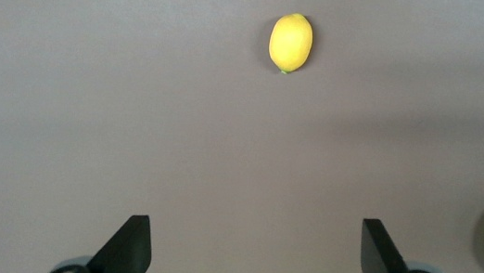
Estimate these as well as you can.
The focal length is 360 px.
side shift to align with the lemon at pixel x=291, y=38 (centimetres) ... right by 2.7
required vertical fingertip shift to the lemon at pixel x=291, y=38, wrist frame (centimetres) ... up by 12.0
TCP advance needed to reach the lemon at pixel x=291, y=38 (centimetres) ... 36.6
